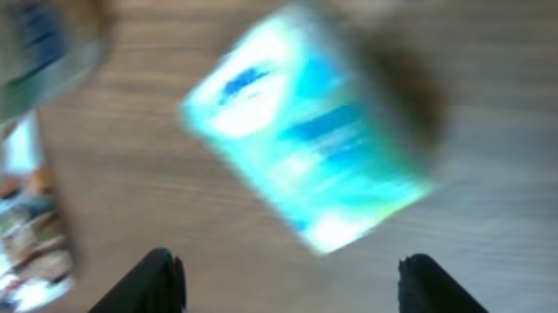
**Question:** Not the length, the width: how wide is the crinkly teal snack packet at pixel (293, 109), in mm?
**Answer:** I'd say 70 millimeters.

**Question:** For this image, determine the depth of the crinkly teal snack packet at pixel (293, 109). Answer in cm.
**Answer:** The crinkly teal snack packet at pixel (293, 109) sits about 16.0 centimeters away.

